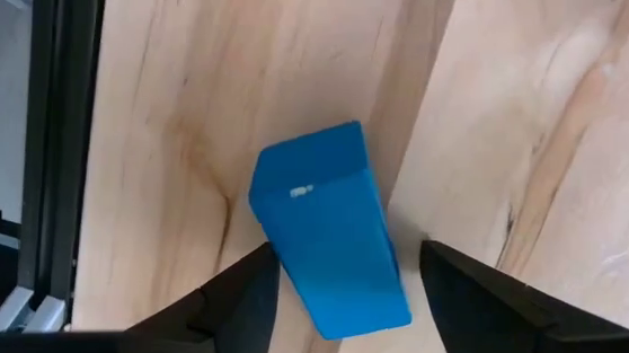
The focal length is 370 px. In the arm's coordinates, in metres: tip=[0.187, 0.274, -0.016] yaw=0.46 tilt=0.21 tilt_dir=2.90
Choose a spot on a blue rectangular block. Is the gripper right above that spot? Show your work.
Blue rectangular block: pixel (333, 250)
Going straight down, the gripper lands at: (358, 255)
Offset right in the picture: about -0.005 m
Offset up in the picture: about 0.010 m
Picture right, in the arm's axes = (cos(yaw), sin(yaw)) = (cos(0.46), sin(0.46)) = (0.896, 0.444)
Picture up, in the arm's axes = (-sin(yaw), cos(yaw)) = (-0.444, 0.896)
Move = offset right * picture right + offset up * picture up = -0.005 * (0.896, 0.444) + 0.010 * (-0.444, 0.896) = (-0.009, 0.007) m
New position = tip + move = (0.187, 0.274) + (-0.009, 0.007) = (0.178, 0.281) m
Distance to move = sqrt((-0.009)^2 + 0.007^2) = 0.011 m
Lined up (within 0.02 m)? 0.011 < 0.02, so yes
